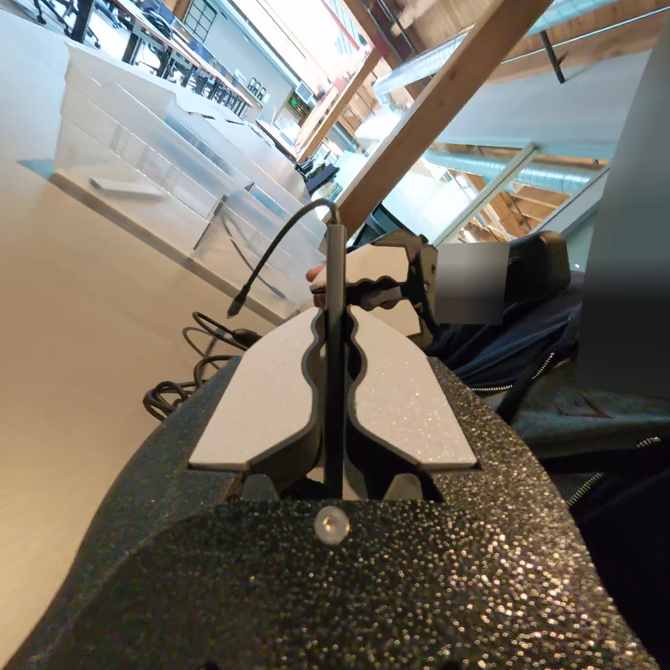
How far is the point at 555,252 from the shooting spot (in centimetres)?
18.1

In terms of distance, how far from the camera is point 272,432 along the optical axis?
0.069 m

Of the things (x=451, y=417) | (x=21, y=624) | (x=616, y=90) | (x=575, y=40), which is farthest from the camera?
(x=575, y=40)

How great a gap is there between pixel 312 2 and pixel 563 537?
7.389 meters

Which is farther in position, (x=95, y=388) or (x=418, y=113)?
(x=418, y=113)

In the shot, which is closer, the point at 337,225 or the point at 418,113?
the point at 337,225

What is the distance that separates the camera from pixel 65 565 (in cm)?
10.8

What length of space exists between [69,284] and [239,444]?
21.3 centimetres

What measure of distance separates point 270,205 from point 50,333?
0.379 meters

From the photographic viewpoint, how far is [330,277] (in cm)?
12.5

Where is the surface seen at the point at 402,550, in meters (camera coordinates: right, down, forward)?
(0.011, 0.035, 0.046)

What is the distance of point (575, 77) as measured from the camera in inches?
103.12

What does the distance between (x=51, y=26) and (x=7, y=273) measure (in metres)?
5.123

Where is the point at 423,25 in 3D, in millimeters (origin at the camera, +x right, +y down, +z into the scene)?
(1381, -4823, 4387)

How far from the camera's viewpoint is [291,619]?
0.129ft

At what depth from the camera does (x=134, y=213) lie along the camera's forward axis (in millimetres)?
291

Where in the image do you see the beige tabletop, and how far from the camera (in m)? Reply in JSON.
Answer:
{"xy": [72, 326], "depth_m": 0.175}

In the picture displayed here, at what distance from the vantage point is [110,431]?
150mm
